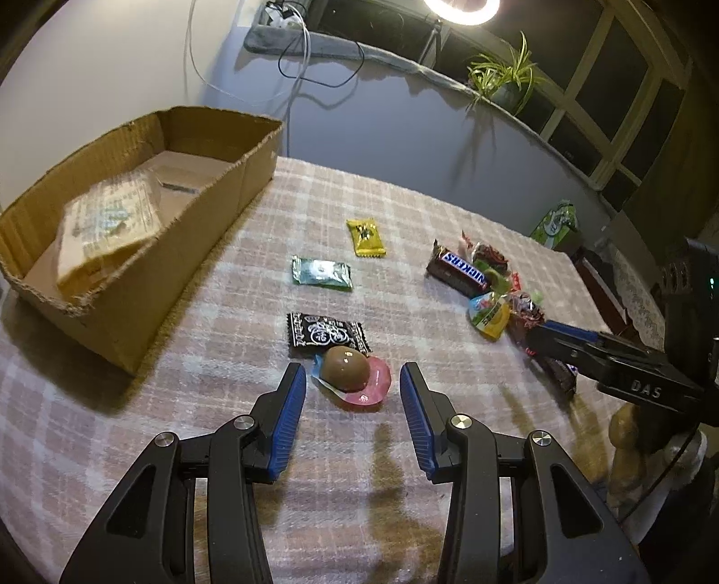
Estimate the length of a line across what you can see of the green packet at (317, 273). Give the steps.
Real size: about 4.5 cm
Opposite edges: (291, 269), (351, 278)
Apparent size = sqrt((351 - 291)^2 + (278 - 269)^2) = 61 px
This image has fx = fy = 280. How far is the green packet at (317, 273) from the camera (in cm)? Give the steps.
Depth = focal length * real size / apparent size = 280 * 4.5 / 61 = 20.7 cm
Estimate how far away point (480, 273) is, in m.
0.248
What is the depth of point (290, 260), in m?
0.203
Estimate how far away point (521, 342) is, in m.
0.229
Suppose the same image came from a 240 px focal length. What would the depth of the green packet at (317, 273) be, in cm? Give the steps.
Depth = focal length * real size / apparent size = 240 * 4.5 / 61 = 17.7 cm
